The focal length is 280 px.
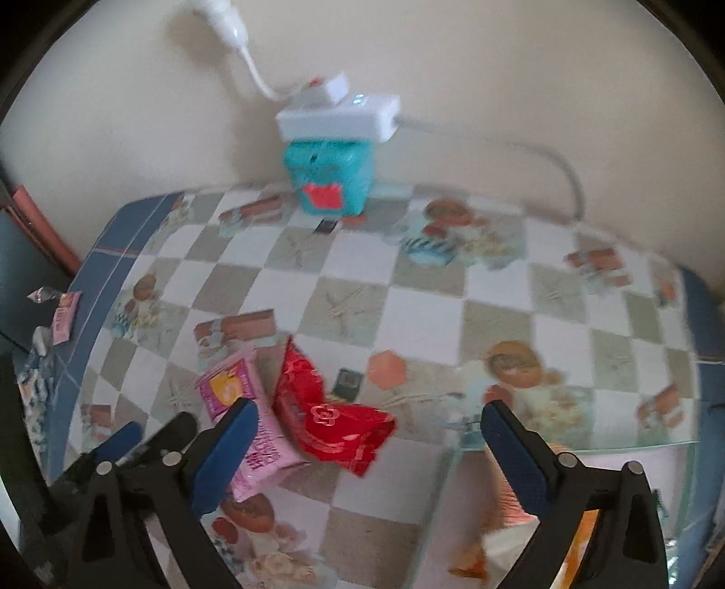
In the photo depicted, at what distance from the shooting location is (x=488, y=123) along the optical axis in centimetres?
21.3

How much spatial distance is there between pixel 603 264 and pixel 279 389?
355mm

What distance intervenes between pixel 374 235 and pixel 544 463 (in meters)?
0.255

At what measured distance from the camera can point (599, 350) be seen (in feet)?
0.638

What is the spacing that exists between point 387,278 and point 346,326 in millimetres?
59

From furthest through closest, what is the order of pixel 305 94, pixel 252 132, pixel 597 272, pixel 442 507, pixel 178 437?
pixel 252 132 > pixel 597 272 > pixel 305 94 > pixel 442 507 > pixel 178 437

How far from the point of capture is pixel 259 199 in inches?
13.04

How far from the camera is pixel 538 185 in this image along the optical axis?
0.843ft

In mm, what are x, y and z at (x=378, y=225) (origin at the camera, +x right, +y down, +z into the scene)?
(12, -99, 283)

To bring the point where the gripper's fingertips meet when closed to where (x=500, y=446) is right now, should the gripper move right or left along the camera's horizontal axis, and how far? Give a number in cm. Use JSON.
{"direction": "right", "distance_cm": 4.7}

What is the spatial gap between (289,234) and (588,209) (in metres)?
0.373

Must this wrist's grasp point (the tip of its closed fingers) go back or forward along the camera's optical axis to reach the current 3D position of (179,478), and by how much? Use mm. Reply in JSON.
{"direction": "back", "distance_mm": 74}

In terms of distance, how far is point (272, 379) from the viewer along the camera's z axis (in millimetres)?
216

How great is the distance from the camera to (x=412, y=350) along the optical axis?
217mm

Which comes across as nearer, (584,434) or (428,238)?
(584,434)

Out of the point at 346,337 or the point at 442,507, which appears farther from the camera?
the point at 346,337

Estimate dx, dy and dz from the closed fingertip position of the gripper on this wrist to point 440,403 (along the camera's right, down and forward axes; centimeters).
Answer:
(5.3, 2.6, 6.6)

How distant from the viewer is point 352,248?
271 millimetres

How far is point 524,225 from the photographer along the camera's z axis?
0.265 m

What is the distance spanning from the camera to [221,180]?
35.5cm

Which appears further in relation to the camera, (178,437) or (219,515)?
(219,515)

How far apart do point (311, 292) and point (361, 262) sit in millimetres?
55

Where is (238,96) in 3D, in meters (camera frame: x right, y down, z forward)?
(-0.156, -0.270, 0.229)

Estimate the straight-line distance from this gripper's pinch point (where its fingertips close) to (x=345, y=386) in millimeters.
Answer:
82

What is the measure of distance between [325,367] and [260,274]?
0.123 meters

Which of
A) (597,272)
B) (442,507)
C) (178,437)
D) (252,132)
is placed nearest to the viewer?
(178,437)

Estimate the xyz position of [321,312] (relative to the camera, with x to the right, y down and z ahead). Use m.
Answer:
(-0.040, -0.006, 0.240)
